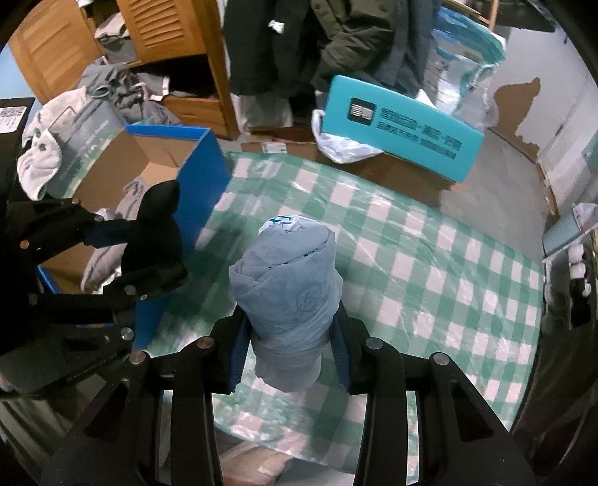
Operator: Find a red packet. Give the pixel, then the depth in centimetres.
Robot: I don't see the red packet anywhere in the frame.
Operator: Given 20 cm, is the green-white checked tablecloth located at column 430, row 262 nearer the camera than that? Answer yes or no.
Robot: No.
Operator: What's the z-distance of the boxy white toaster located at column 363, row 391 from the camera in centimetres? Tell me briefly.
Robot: This image doesn't seem to have a boxy white toaster in it.
